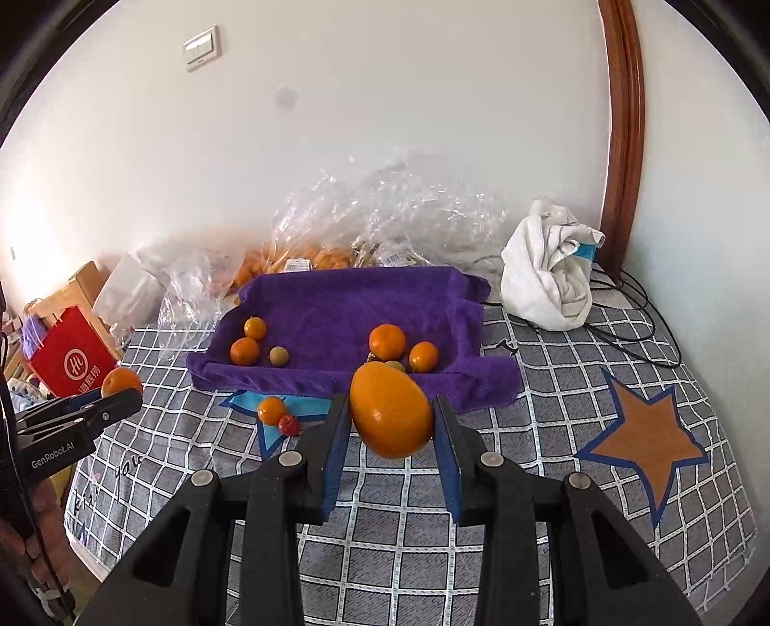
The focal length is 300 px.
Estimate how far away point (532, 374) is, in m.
0.304
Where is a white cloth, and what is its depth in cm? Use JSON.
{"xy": [544, 288], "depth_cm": 33.4}
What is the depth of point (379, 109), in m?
0.412
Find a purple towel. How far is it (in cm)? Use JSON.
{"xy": [322, 316], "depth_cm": 42.5}
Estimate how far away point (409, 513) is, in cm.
22.0
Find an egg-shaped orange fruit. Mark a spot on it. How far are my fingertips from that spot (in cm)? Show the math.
Where the fingertips would meet: pixel (393, 410), depth ~ 12.9 cm
Egg-shaped orange fruit: pixel (391, 413), depth ~ 10.5 cm
Ahead = object depth - fingertip depth = 10.5 - 12.9 = -2.4 cm
Right of the fingertips ~ -0.1 cm
Down from the fingertips ~ -0.5 cm
Distance = sqrt(ahead**2 + right**2 + down**2) = sqrt((-2.4)**2 + (-0.1)**2 + (-0.5)**2) = 2.5 cm
